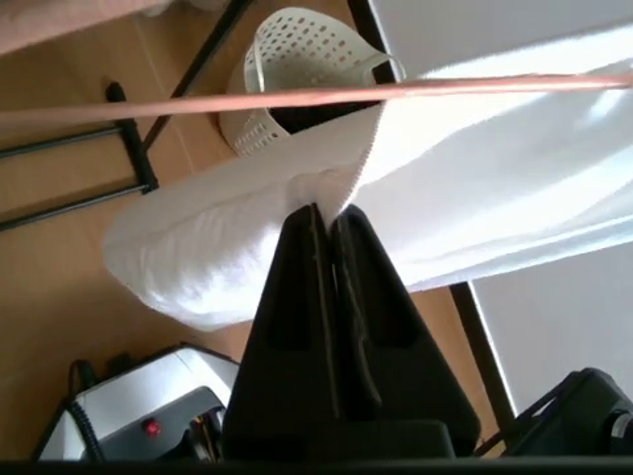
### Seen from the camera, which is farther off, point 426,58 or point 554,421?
point 426,58

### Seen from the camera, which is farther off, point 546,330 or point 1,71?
point 546,330

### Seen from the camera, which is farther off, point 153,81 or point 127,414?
point 153,81

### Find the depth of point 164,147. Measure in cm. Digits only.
121.5

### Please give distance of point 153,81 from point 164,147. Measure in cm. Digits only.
18.9

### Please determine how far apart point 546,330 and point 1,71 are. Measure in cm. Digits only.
176.6

